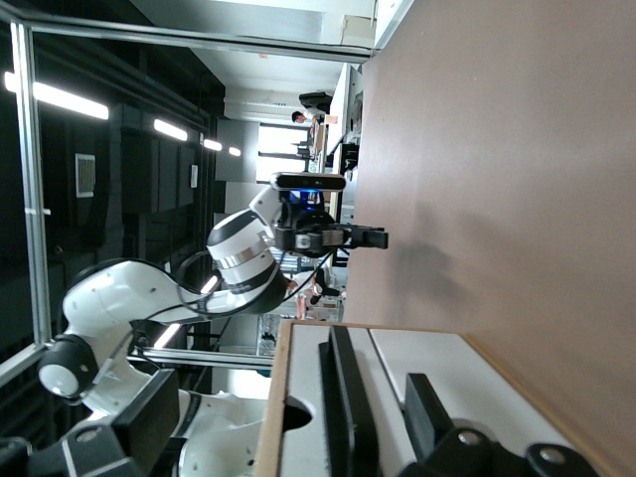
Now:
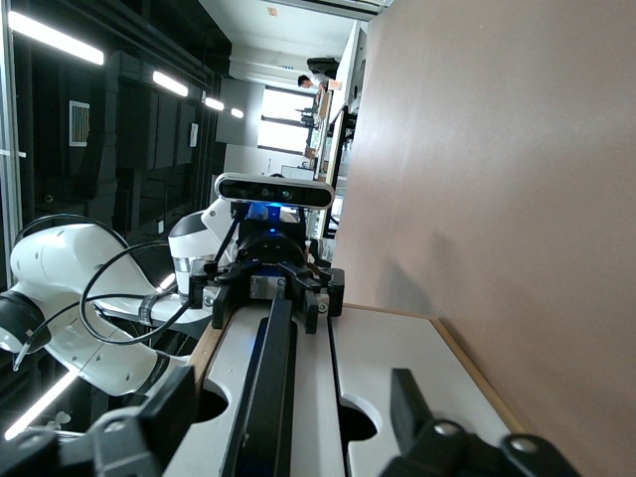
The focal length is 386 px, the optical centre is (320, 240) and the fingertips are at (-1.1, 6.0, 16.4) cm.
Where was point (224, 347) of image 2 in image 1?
[295, 368]
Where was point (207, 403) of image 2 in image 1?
[292, 417]
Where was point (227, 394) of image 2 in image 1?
[309, 407]
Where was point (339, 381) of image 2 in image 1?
[395, 389]
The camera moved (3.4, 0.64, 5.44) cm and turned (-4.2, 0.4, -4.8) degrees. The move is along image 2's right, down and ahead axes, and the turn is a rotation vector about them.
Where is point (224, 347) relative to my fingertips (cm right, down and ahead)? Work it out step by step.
Match in image 1: (295, 368)
Lens distortion: small
Corrected for the turn = (295, 368) rotated by (4.2, -0.4, 4.8) degrees = (284, 335)
Parallax in x = 284 - 224 = 60 px
Pixels from centre = 284 - 320 = -36 px
Depth = (focal length × move right - pixels from centre × move ahead) / parallax = (386 × 3.4 - (-36) × 5.44) / 60 = (1312.4 - (-195.84)) / 60 = 1508.24 / 60 = 25.1 cm
Right of the camera = (x - centre x) × depth / focal length = (224 - 320) × 25.1 / 386 = -6.2 cm
Down from the camera = (y - centre y) × depth / focal length = (347 - 240) × 25.1 / 386 = 7.0 cm
Offset = (right, down, depth) - fingertips = (-6.2, 7.0, 25.1) - (-1.1, 6.0, 16.4) = (-5.1, 1.0, 8.7) cm
Is that point where the fingertips would close? no
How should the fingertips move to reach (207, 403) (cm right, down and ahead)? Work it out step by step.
Match in image 1: (292, 417)
Lens distortion: small
Corrected for the turn = (292, 417) rotated by (4.2, -0.4, 4.8) degrees = (277, 381)
Parallax in x = 277 - 207 = 70 px
Pixels from centre = 277 - 320 = -43 px
Depth = (focal length × move right - pixels from centre × move ahead) / parallax = (386 × 3.4 - (-43) × 5.44) / 70 = (1312.4 - (-233.92)) / 70 = 1546.32 / 70 = 22.1 cm
Right of the camera = (x - centre x) × depth / focal length = (207 - 320) × 22.1 / 386 = -6.5 cm
Down from the camera = (y - centre y) × depth / focal length = (403 - 240) × 22.1 / 386 = 9.3 cm
Offset = (right, down, depth) - fingertips = (-6.5, 9.3, 22.1) - (-1.1, 6.0, 16.4) = (-5.4, 3.3, 5.7) cm
Is that point where the fingertips would close? no
